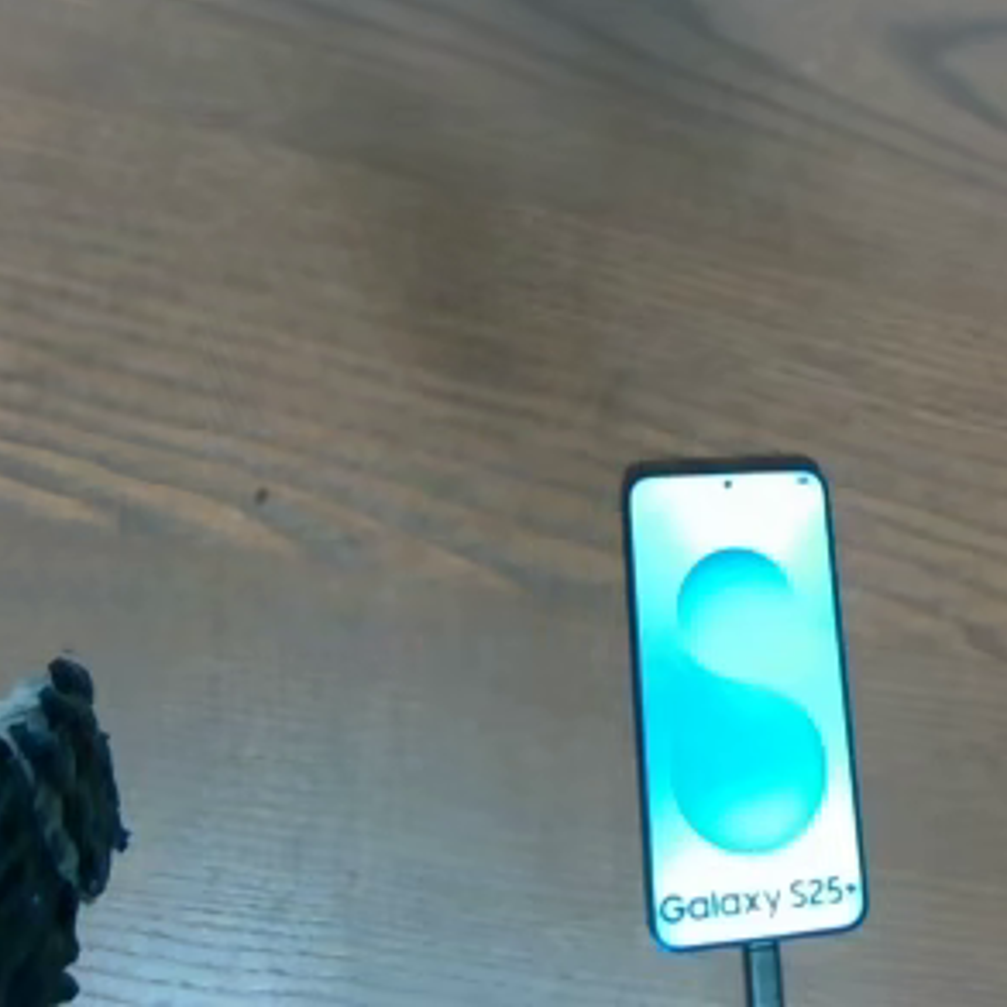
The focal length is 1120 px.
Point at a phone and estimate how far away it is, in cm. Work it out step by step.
Pixel: (747, 744)
Endpoints: (715, 462), (761, 938)
Span in pixels = √((761 − 715)² + (938 − 462)²) = 478 px
Physical span ≈ 16.0 cm
Depth = focal length × physical span ÷ span in pixels = 1120 × 16.0 ÷ 478 = 37.5 cm
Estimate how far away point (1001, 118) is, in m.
0.475
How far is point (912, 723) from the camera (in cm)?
40.3
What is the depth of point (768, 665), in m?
0.388
